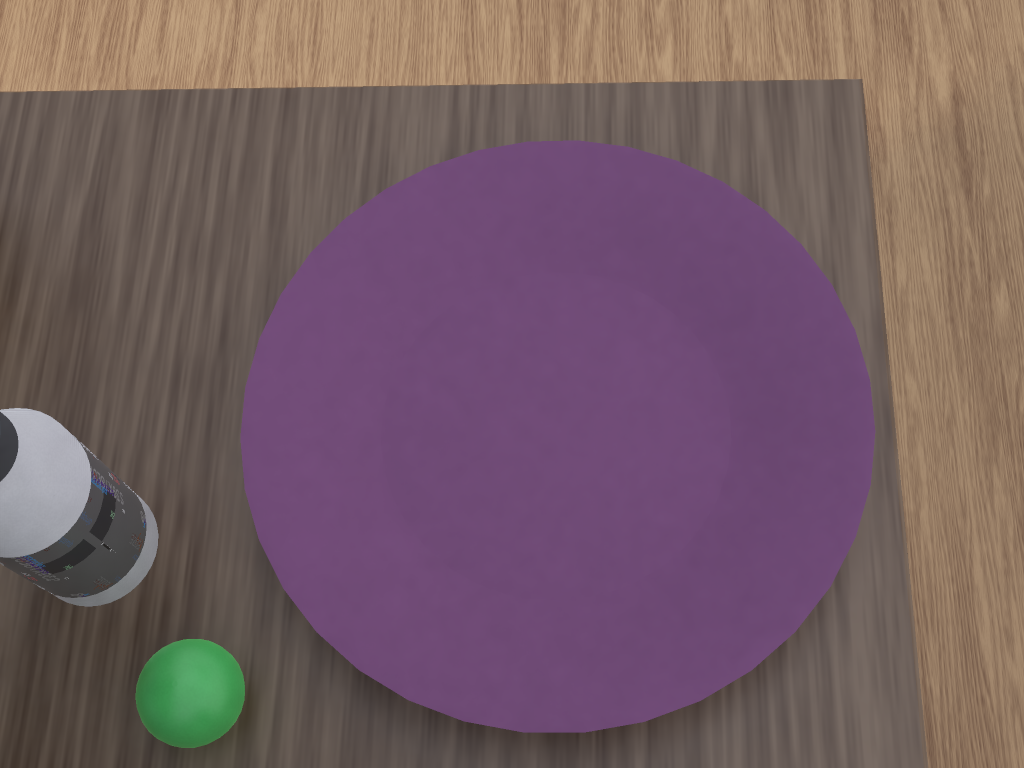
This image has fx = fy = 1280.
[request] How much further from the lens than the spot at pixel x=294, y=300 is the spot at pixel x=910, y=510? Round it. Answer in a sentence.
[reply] That's about 35 inches.
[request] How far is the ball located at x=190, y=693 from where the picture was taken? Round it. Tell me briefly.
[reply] Maybe 18 inches.
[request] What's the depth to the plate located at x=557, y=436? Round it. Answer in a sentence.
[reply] That's 20 inches.
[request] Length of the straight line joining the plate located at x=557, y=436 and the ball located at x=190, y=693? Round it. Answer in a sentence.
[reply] I get 7 inches.
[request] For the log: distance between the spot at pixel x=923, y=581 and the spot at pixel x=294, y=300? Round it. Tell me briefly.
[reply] 41 inches or so.
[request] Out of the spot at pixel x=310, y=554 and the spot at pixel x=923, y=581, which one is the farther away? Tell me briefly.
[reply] The spot at pixel x=923, y=581.
